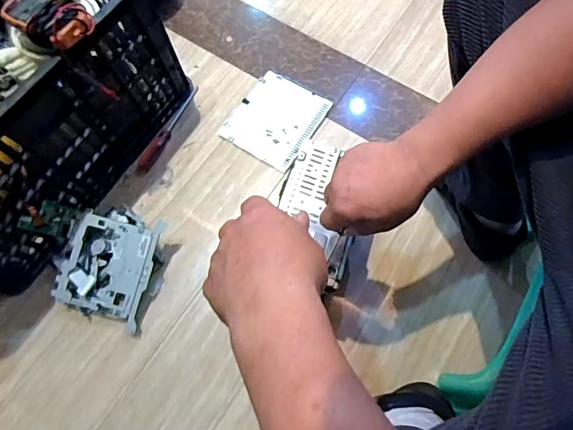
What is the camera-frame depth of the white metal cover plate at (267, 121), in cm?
80.7
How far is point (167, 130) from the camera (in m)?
0.778
